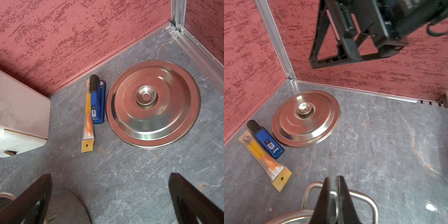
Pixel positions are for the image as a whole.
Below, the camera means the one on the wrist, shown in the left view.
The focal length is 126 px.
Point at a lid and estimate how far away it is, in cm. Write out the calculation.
Pixel: (173, 93)
Opposite edges: (106, 113), (199, 94)
Size in the image = sqrt((199 - 106)**2 + (113 - 94)**2) = 95 px
Real size ~ 26.0 cm
Distance from the camera = focal length * real size / size in the image = 126 * 26.0 / 95 = 34.5 cm
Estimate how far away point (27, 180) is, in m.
0.452
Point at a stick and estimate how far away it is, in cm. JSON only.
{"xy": [87, 116], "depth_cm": 42.2}
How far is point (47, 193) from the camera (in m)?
0.091
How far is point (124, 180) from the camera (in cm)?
32.6
